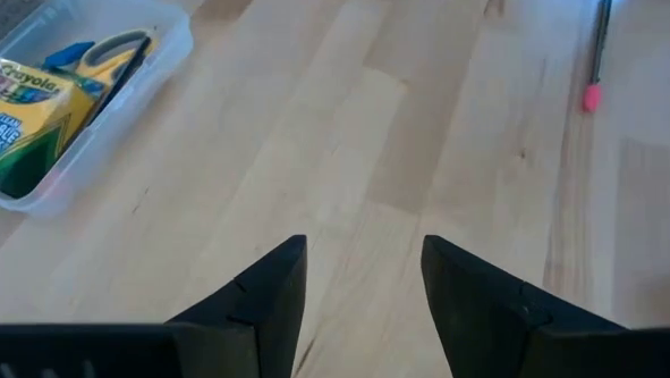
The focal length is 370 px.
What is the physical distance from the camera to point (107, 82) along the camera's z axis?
0.326 m

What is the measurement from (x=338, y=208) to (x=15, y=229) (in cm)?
24.9

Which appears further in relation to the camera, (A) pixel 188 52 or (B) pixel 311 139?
(A) pixel 188 52

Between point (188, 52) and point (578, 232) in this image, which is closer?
point (578, 232)

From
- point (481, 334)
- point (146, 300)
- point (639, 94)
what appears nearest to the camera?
point (481, 334)

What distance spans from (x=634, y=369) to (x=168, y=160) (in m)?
0.319

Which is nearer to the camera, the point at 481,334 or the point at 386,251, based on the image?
the point at 481,334

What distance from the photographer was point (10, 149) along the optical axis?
10.50 inches

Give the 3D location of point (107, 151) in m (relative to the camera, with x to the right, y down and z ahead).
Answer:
(-0.189, -0.031, 0.300)

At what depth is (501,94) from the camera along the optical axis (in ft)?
1.129

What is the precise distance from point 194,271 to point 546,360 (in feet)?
0.823

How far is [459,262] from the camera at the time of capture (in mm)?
87

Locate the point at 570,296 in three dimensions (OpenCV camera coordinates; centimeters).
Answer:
(16.8, 7.7, 26.1)

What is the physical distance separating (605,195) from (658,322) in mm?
98

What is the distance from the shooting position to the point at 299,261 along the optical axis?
0.321 feet

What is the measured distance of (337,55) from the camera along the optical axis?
36.2 centimetres

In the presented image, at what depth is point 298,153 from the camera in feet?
1.018

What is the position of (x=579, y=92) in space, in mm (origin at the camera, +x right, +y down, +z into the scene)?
(231, -91, 348)

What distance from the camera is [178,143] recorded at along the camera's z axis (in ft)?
1.027

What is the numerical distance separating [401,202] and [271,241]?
0.347 ft

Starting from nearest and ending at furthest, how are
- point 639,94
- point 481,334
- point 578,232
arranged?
point 481,334
point 578,232
point 639,94

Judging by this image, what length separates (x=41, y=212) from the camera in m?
0.261

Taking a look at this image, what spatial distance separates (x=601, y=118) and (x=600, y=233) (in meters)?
0.116
